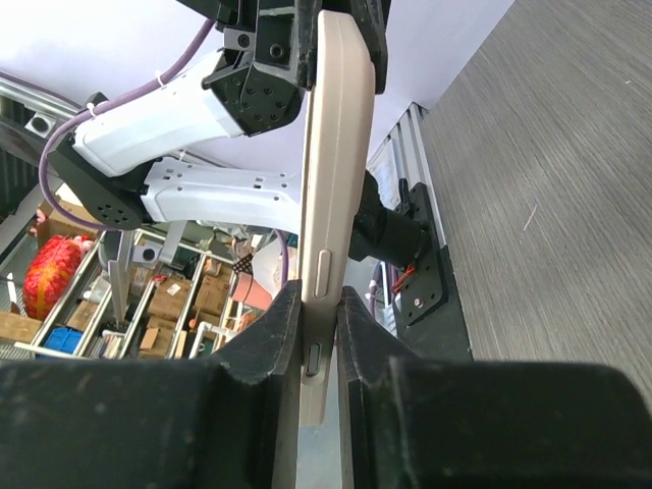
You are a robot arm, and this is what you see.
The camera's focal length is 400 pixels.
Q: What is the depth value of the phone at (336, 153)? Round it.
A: About 4 in
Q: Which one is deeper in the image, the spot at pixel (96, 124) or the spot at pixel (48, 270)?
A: The spot at pixel (48, 270)
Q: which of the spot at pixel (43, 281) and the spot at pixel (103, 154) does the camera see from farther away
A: The spot at pixel (43, 281)
